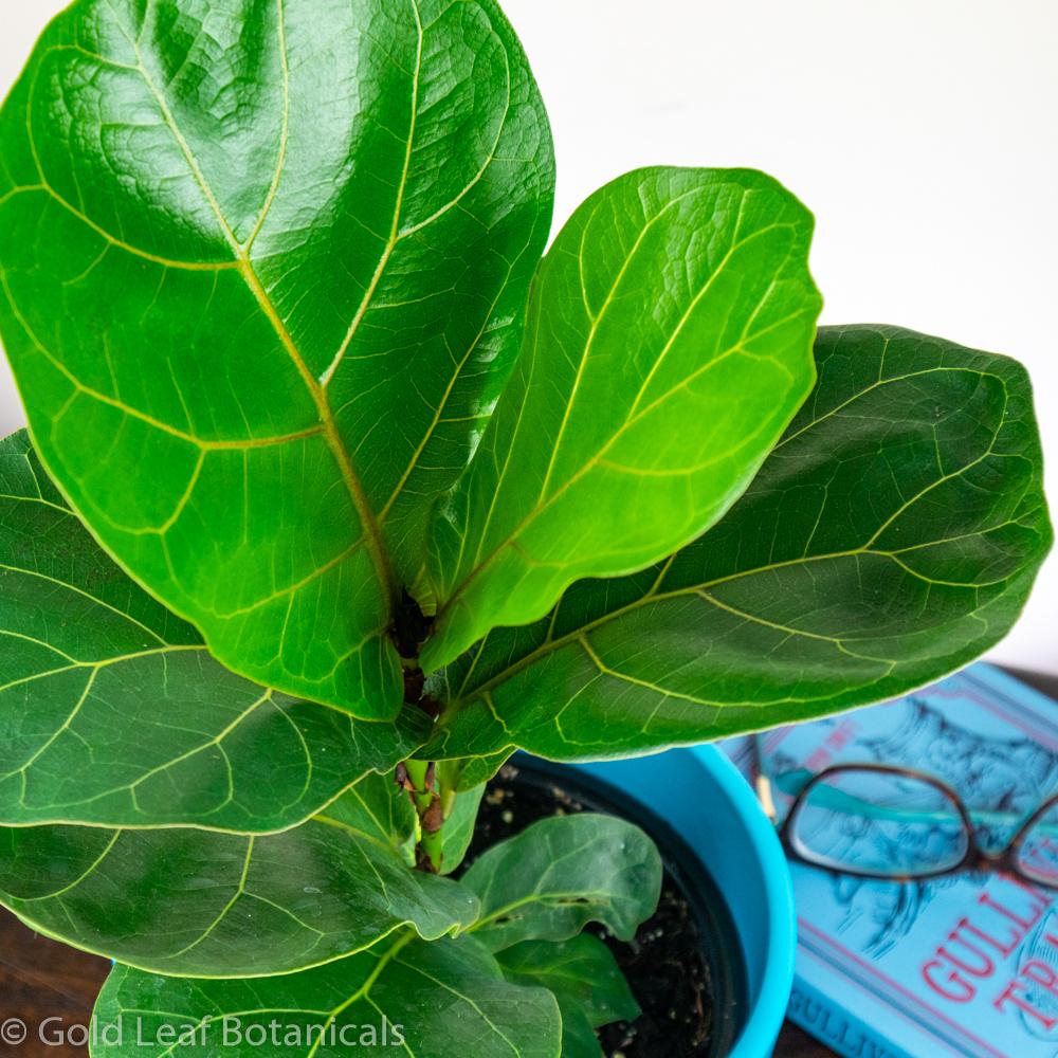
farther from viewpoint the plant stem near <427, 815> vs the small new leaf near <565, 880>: The small new leaf.
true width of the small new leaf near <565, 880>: 3.6 centimetres.
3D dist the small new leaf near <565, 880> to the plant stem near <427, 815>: 9.5 centimetres.
